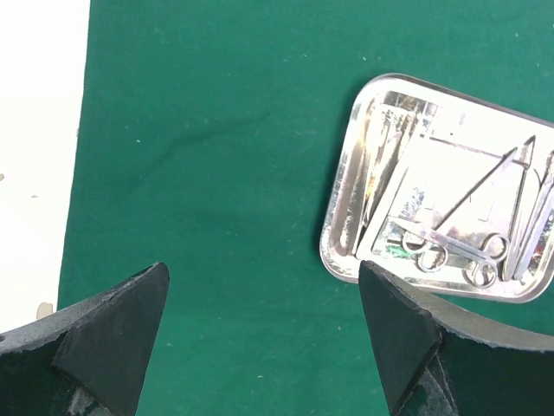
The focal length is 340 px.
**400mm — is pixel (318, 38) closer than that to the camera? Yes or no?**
yes

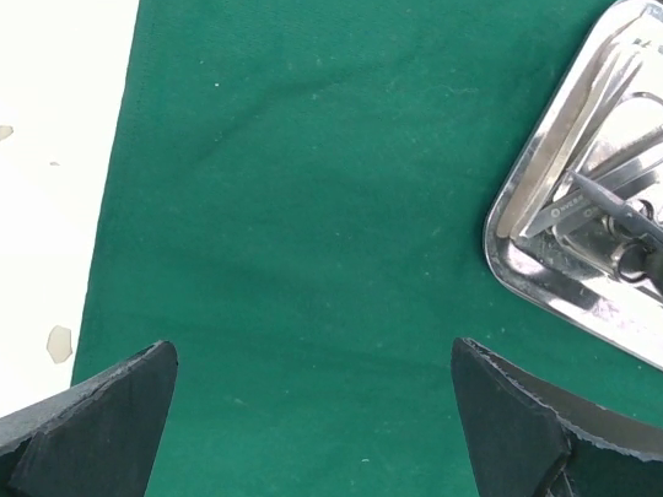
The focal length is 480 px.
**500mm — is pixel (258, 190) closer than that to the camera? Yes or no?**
yes

